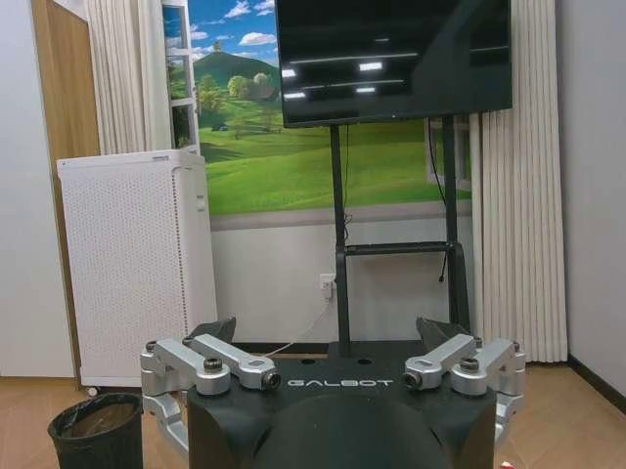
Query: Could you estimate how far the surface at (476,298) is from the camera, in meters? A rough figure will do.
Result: 1.74 meters
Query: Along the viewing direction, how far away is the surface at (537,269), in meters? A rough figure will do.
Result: 1.68 meters
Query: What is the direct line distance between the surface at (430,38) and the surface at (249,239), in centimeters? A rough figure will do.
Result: 126 centimeters
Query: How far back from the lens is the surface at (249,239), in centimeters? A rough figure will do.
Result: 205 centimeters
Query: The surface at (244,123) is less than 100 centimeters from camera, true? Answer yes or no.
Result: No
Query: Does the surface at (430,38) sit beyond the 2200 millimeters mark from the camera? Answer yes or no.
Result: No
